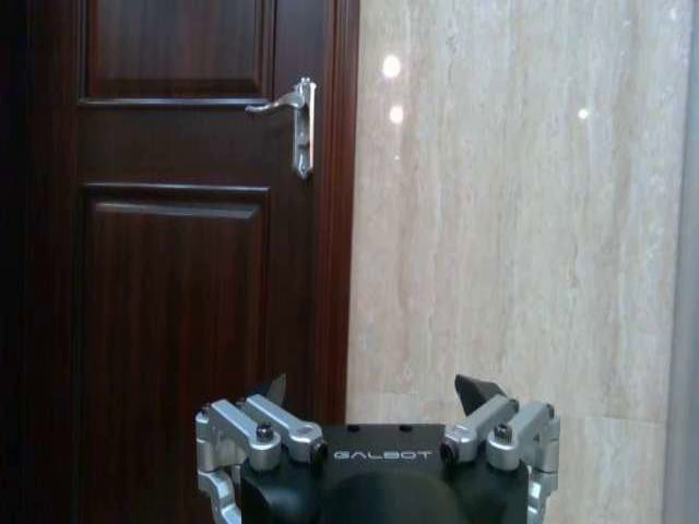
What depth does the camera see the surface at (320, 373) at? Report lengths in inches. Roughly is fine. 23 inches
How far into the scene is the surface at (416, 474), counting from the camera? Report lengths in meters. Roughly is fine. 0.12 meters
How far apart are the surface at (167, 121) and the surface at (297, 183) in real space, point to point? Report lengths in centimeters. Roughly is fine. 30 centimeters
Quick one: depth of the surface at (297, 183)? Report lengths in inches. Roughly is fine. 28 inches
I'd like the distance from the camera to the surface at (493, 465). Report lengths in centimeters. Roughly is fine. 13 centimeters
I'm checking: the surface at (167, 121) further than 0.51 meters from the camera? yes
